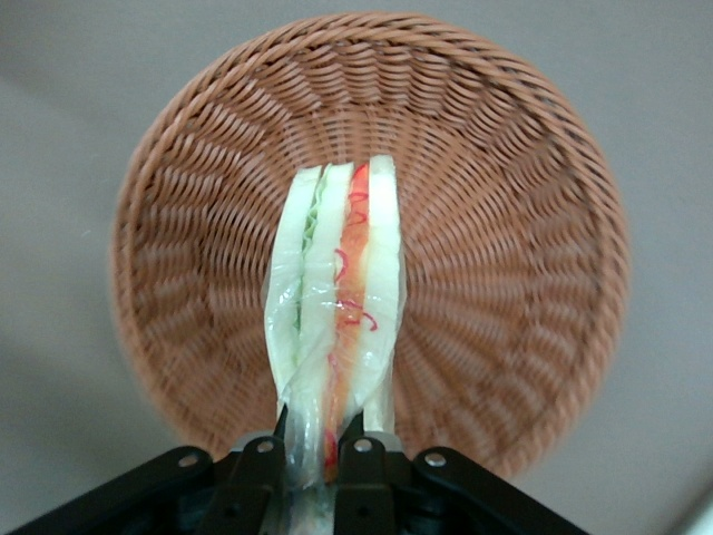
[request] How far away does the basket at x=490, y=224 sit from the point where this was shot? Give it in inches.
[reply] The basket at x=490, y=224 sits about 10.9 in away.
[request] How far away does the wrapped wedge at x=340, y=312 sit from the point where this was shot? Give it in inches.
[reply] The wrapped wedge at x=340, y=312 sits about 5.6 in away.
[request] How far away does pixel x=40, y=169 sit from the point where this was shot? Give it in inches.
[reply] Pixel x=40, y=169 sits about 11.3 in away.
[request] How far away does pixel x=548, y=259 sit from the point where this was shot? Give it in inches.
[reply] Pixel x=548, y=259 sits about 10.7 in away.
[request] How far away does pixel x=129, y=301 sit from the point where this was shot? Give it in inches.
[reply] Pixel x=129, y=301 sits about 9.9 in away.
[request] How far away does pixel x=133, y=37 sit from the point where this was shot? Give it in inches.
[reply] Pixel x=133, y=37 sits about 10.7 in away.
